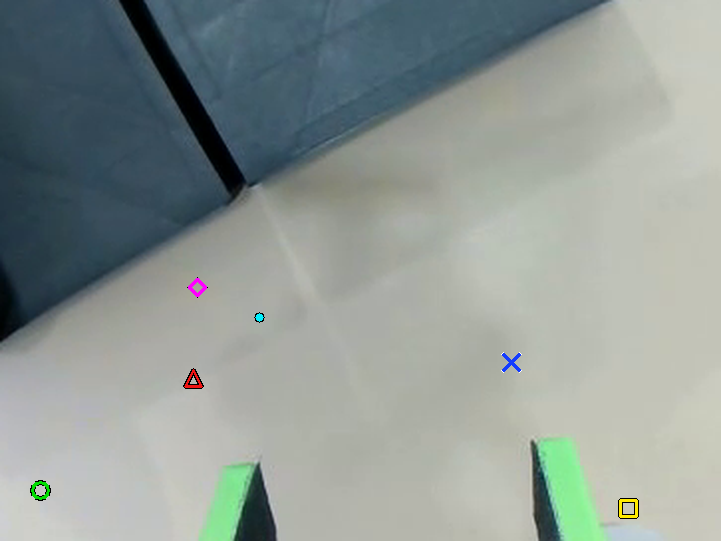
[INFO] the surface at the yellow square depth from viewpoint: 37.6 centimeters
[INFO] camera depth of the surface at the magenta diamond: 38.4 centimeters
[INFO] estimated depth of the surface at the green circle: 39.5 centimeters
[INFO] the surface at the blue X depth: 37.7 centimeters
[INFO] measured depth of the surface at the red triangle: 38.6 centimeters
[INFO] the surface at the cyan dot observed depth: 38.3 centimeters
